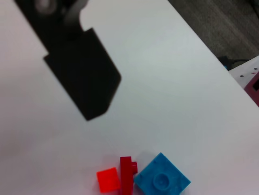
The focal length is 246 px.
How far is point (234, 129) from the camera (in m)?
0.216
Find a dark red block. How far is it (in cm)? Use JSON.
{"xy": [128, 175], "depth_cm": 19.0}
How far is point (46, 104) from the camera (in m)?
0.230
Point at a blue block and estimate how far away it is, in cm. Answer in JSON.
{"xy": [162, 181], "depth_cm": 19.3}
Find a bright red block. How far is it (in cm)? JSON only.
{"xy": [108, 180], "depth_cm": 19.2}
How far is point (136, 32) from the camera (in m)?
0.261
